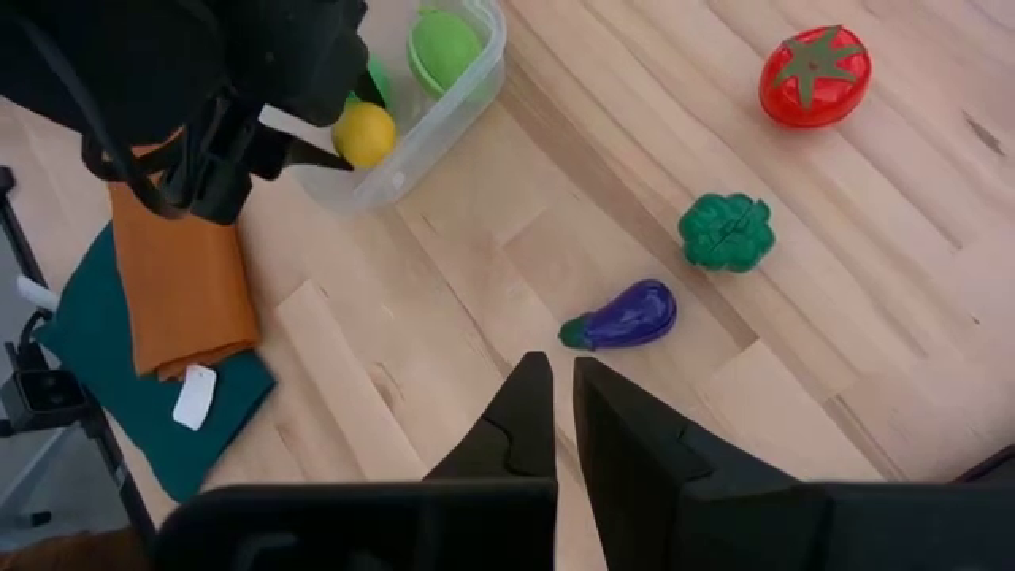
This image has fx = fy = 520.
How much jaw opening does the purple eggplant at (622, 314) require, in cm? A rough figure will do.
It measures about 3 centimeters.
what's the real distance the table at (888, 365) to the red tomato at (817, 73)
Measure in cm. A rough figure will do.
Best guess: 17 centimeters.
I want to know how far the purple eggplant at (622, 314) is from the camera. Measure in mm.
Close to 309 millimeters.
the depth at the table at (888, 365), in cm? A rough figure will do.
Somewhere near 29 centimeters.
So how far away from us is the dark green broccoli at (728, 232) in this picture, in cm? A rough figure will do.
It's 28 centimeters away.
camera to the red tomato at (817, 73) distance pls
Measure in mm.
The depth is 277 millimeters.
